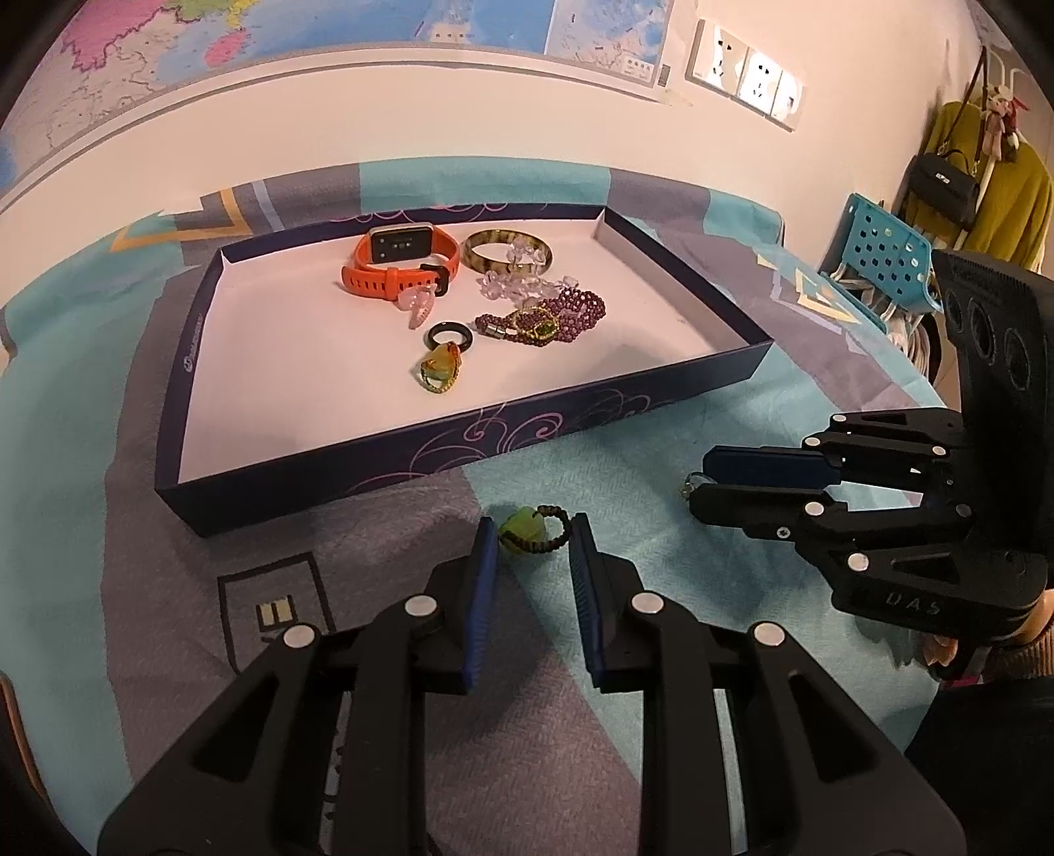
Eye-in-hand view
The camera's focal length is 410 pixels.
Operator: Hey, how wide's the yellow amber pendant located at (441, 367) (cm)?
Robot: I'd estimate 1.8 centimeters.
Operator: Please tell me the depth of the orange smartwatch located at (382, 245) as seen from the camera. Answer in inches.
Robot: About 9.0 inches from the camera.
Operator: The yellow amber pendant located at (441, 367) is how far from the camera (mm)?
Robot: That's 172 millimeters.
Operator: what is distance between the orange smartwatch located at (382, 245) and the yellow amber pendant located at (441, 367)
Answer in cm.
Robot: Straight line: 12.0 centimeters.
